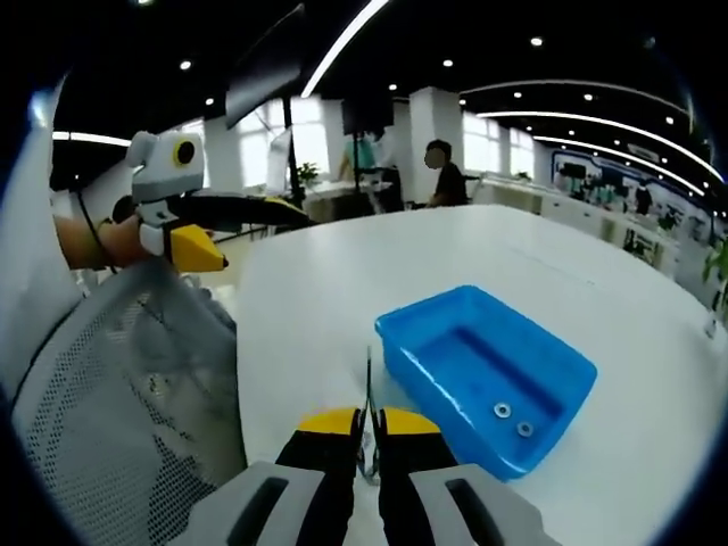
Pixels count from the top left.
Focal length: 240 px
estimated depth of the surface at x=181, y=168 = 6.0 inches.
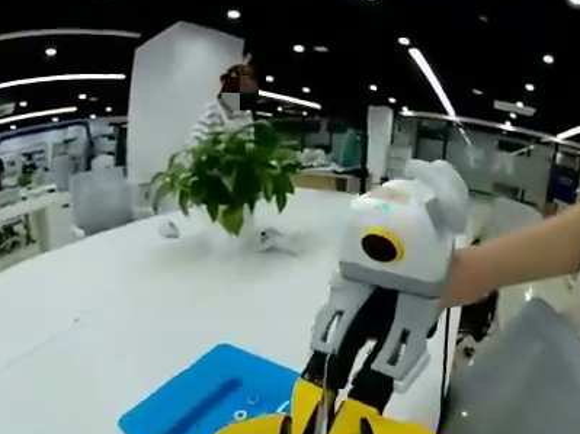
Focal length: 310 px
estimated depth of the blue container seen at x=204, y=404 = 11.3 inches.
